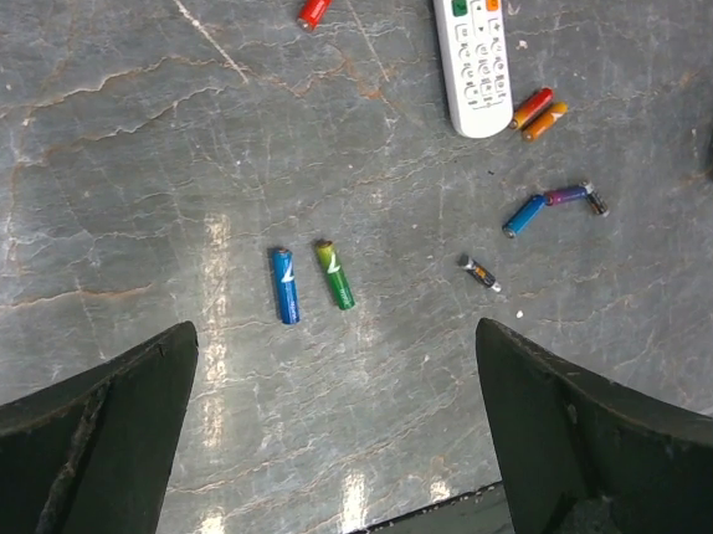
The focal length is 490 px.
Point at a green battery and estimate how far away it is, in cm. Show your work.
Pixel: (327, 255)
Edge pixels: (321, 241), (349, 308)
Size in pixels = √((349 - 321)² + (308 - 241)²) = 73 px
Actual size ≈ 4.4 cm
Depth = focal length × actual size / size in pixels = 490 × 4.4 / 73 = 29.5 cm
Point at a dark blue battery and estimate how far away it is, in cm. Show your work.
Pixel: (282, 256)
Edge pixels: (281, 248), (290, 323)
Size in pixels = √((290 - 281)² + (323 - 248)²) = 76 px
Actual size ≈ 4.3 cm
Depth = focal length × actual size / size in pixels = 490 × 4.3 / 76 = 27.7 cm
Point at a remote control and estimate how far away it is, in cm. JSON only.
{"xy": [467, 6], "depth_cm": 28.4}
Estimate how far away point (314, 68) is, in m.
0.267
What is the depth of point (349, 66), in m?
0.277
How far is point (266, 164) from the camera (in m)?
0.262
